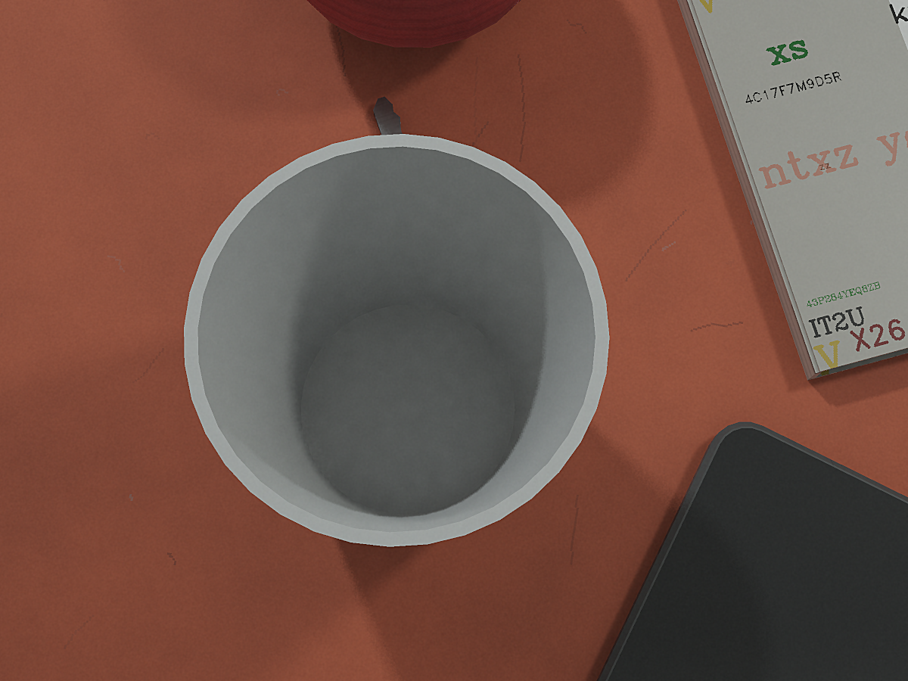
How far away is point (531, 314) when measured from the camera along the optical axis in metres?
0.35

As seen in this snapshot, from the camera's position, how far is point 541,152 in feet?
1.32

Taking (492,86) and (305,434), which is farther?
(492,86)

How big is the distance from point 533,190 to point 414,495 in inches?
4.04

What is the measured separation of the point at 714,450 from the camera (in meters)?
0.37

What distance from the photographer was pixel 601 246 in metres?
0.40

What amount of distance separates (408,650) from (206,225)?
0.13m

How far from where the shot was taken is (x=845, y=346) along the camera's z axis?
0.38 metres

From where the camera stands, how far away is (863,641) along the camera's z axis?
1.186 ft

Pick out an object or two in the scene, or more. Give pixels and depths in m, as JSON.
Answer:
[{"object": "cup", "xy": [396, 340], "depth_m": 0.385}]

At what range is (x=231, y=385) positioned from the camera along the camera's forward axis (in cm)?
32.0

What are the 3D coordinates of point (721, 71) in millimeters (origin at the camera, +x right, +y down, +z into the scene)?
(76, -76, 398)

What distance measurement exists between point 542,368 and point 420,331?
0.161 ft

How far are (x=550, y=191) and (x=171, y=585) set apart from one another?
0.15m

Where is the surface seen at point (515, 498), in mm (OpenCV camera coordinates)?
(13, 33, 293)

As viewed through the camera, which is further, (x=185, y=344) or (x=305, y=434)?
(x=305, y=434)

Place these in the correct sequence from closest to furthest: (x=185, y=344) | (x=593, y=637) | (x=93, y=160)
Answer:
(x=185, y=344)
(x=593, y=637)
(x=93, y=160)

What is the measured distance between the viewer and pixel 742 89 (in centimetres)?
39.7
